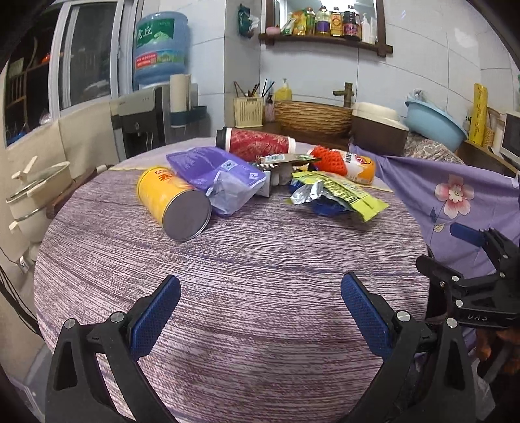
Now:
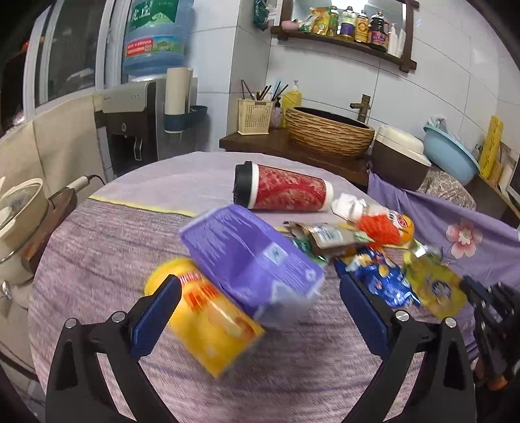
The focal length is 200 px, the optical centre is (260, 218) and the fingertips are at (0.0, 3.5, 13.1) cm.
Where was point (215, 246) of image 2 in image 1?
[188, 162]
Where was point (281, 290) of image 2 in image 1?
[224, 176]
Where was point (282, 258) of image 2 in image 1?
[233, 167]
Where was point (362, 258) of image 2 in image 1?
[308, 179]
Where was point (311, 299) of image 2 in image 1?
[252, 188]
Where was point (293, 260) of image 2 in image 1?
[241, 167]
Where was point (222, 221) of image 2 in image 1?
[196, 151]
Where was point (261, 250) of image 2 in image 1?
[220, 164]
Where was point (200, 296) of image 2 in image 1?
[168, 175]
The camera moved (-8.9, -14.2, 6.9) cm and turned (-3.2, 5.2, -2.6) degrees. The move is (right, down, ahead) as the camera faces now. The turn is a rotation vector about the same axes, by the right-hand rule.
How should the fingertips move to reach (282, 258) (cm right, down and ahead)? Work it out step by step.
Same point in image 1: (233, 167)
Lens distortion: small
With the camera's turn undone = (233, 167) rotated by (3.2, -5.2, 2.6) degrees = (216, 152)
Parallax in y = 152 − 258 = -106 px
Pixels from centre = 152 − 218 = -66 px
Depth = (focal length × move down − pixels from centre × move ahead) ÷ parallax = (200 × (-14.2) − (-66) × 6.9) ÷ (-106) = (-2840 − (-455.4)) ÷ (-106) = -2384.6 ÷ (-106) = 22.5 cm
Right of the camera ≈ 2.5 cm
Down from the camera ≈ 4.7 cm
From the fingertips = (right, down, depth) − fingertips = (2.5, 4.7, 22.5) − (0.0, 3.5, 13.1) = (2.5, 1.2, 9.4) cm
Is that point where the fingertips would close? no
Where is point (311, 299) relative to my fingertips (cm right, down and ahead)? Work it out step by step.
Same point in image 1: (252, 188)
Lens distortion: small
With the camera's turn undone = (252, 188) rotated by (3.2, -5.2, 2.6) degrees = (235, 175)
Parallax in y = 175 − 299 = -124 px
Pixels from centre = 175 − 218 = -43 px
Depth = (focal length × move down − pixels from centre × move ahead) ÷ parallax = (200 × (-14.2) − (-43) × 6.9) ÷ (-124) = (-2840 − (-296.7)) ÷ (-124) = -2543.3 ÷ (-124) = 20.5 cm
Right of the camera ≈ 5.6 cm
Down from the camera ≈ 9.0 cm
From the fingertips = (right, down, depth) − fingertips = (5.6, 9.0, 20.5) − (0.0, 3.5, 13.1) = (5.6, 5.5, 7.4) cm
Is that point where the fingertips would close? no
